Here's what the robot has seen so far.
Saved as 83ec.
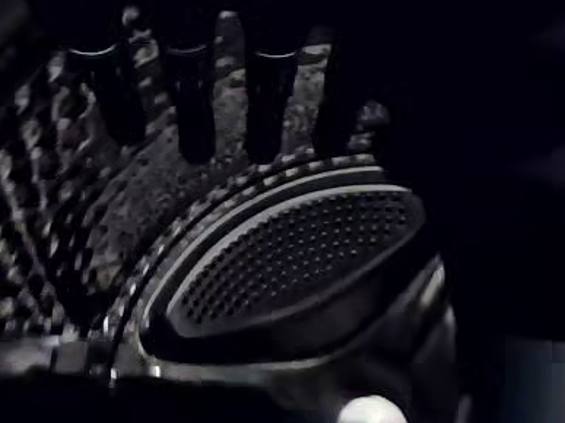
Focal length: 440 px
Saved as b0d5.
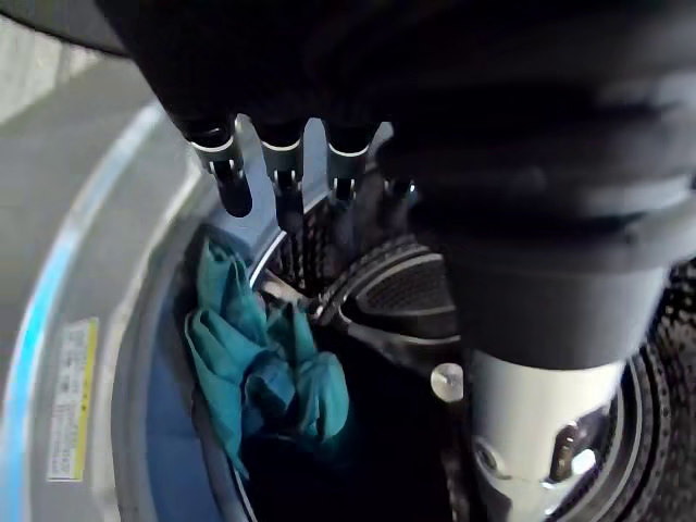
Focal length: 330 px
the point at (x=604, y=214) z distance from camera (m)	0.052
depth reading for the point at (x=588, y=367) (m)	0.063
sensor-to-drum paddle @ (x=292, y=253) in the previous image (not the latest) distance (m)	0.541
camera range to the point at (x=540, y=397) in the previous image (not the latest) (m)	0.106
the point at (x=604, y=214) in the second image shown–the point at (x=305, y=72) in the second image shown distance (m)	0.060
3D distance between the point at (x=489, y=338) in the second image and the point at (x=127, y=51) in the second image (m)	0.099
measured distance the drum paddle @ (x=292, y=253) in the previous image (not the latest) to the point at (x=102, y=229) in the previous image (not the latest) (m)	0.218
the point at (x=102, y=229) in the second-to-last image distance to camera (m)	0.464
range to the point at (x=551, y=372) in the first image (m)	0.100
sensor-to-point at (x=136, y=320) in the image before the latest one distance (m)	0.499
